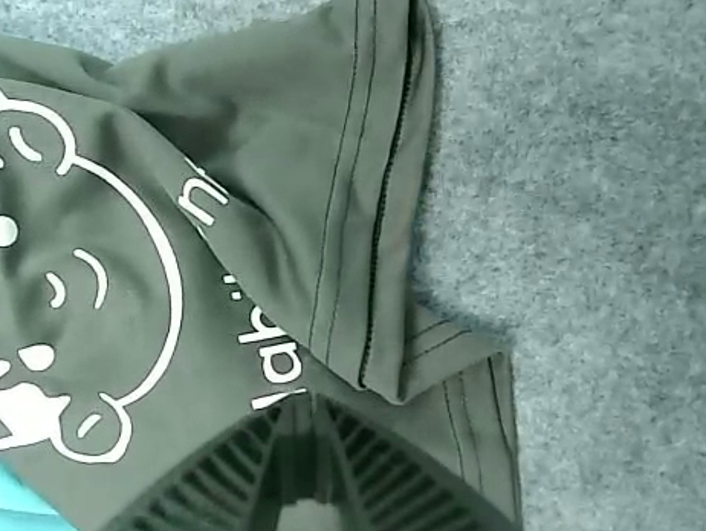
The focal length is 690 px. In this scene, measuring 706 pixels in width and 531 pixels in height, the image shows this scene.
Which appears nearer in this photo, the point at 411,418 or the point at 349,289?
the point at 349,289

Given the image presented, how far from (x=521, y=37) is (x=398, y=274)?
9.3 centimetres

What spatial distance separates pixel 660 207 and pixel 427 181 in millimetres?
82

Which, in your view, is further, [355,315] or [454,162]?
[454,162]

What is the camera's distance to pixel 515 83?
0.245 meters

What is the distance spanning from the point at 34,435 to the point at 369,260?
131 millimetres

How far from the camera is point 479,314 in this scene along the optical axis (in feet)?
0.826

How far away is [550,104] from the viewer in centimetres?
24.5

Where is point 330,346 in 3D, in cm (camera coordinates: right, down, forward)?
(-0.7, 2.6, 21.9)

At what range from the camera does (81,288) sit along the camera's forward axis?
223mm

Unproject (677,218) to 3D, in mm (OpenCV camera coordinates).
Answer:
(114, -16, 245)

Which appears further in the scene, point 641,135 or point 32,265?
point 641,135

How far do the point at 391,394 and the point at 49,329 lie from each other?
0.369ft

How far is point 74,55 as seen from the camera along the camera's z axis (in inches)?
9.40

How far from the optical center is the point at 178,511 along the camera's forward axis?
0.315 feet

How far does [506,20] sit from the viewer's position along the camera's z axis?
0.800 feet

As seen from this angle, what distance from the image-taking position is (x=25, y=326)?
21.9cm

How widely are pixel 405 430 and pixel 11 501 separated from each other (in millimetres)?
144

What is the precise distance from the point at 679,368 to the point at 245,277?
15.8 cm

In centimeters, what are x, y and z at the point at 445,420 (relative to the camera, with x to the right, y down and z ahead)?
(3.4, 5.6, 25.0)

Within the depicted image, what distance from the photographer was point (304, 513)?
0.260 meters
